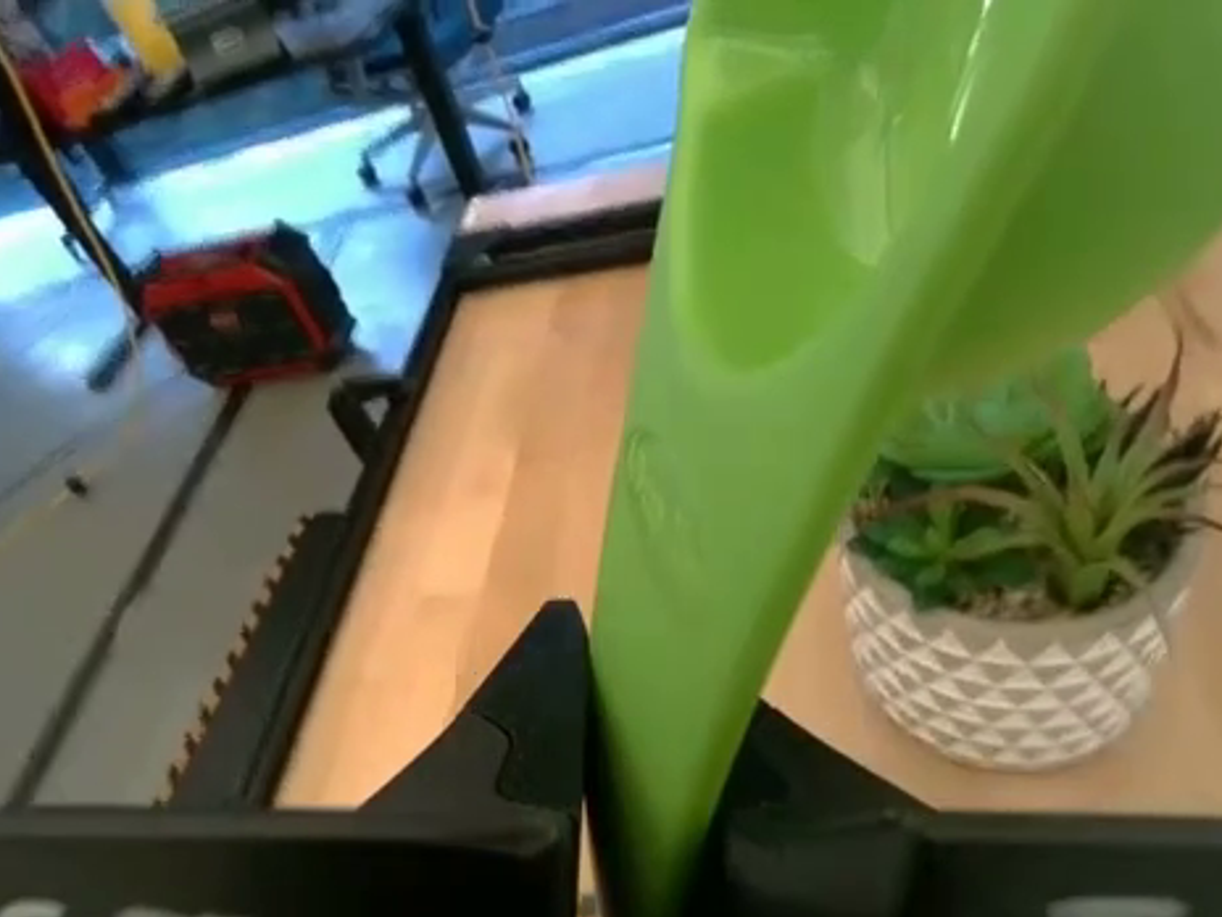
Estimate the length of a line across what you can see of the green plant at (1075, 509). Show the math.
Actual size ~ 7.7 cm
Edges: (1054, 400), (1095, 609)
Size in pixels = sqrt((1095 - 1054)**2 + (609 - 400)**2) = 213 px
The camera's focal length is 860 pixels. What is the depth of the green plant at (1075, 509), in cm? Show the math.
Distance from the camera = focal length * actual size / size in pixels = 860 * 7.7 / 213 = 31.1 cm
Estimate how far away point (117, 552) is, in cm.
220.5
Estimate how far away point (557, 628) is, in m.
0.095
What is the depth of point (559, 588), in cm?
54.7
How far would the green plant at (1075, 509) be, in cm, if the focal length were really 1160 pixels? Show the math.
Distance from the camera = focal length * actual size / size in pixels = 1160 * 7.7 / 213 = 41.9 cm
